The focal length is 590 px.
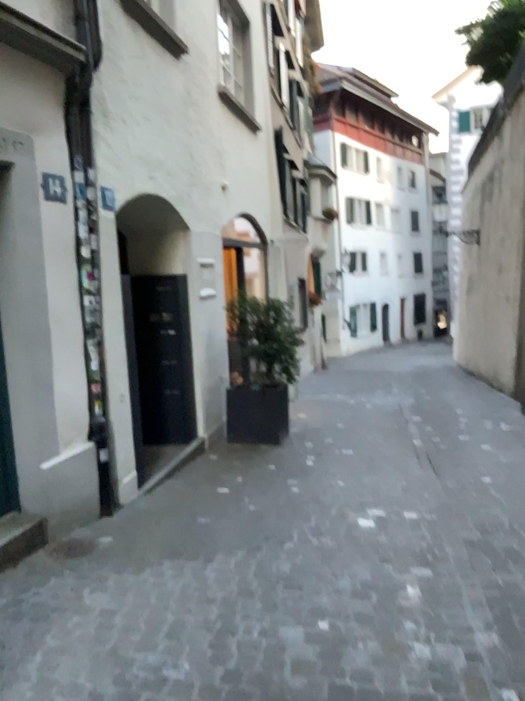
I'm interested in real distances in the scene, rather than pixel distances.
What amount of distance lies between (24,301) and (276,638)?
2236 mm

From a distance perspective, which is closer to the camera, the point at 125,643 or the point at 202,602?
the point at 125,643

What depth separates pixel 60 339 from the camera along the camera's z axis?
3631mm

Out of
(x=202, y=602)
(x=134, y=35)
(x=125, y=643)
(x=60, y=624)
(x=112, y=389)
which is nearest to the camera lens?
(x=125, y=643)

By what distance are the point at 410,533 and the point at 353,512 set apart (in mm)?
516

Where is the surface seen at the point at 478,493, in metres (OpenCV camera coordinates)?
(1.67, 1.15, 4.52)

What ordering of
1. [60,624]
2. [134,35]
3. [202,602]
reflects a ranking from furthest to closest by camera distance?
[134,35], [202,602], [60,624]

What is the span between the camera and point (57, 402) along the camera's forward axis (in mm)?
3605

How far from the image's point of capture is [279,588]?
296cm

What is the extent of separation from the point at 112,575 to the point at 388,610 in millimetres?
1429

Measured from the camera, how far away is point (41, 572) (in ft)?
10.3

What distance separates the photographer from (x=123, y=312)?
174 inches

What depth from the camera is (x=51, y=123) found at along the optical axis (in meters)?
3.53

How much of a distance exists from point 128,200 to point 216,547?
8.59 feet

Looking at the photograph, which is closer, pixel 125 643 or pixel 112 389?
pixel 125 643

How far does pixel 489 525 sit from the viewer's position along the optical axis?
3.83 meters

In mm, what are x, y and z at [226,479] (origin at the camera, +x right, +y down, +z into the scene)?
(-291, 1152, 4965)

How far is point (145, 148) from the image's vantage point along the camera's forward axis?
481 centimetres

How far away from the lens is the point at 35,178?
3.37m

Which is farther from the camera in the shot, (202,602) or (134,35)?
(134,35)

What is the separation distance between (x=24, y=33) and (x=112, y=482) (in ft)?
9.28

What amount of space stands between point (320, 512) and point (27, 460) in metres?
1.98

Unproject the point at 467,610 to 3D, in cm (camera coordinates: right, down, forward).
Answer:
(96, 125, 274)
